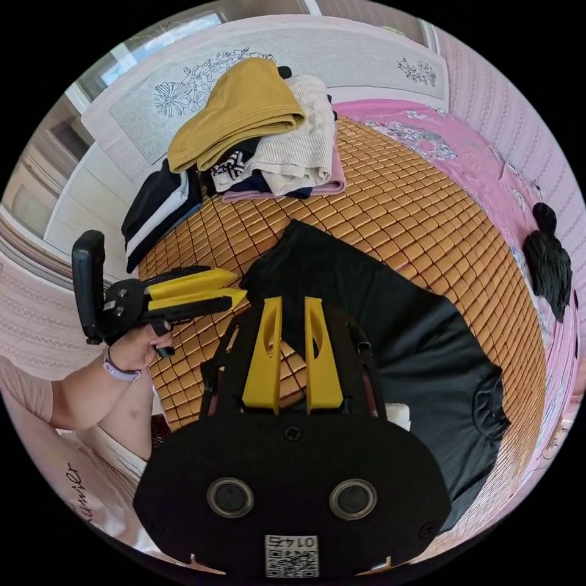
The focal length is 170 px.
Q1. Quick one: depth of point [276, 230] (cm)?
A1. 26.2cm

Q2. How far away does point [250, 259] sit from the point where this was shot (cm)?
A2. 25.7cm

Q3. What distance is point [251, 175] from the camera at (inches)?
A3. 8.8in

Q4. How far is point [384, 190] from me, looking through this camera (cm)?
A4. 24.9cm

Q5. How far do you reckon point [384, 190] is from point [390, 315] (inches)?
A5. 9.1in

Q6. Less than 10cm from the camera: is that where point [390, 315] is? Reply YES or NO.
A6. NO

